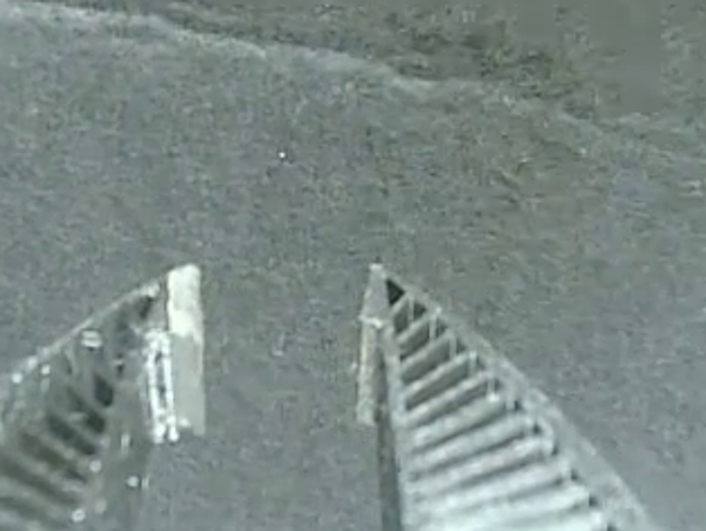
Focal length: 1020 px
Out of the point at (491, 397) and the point at (64, 57), closest to the camera is the point at (491, 397).
The depth of the point at (372, 169) exceeds that of the point at (554, 471) by 4.3 inches.
The distance separating the point at (372, 169) and the point at (491, 397) is roughly 4.1 inches.
Relative to the camera, the point at (495, 212) sits at a depth of 8.4 inches.
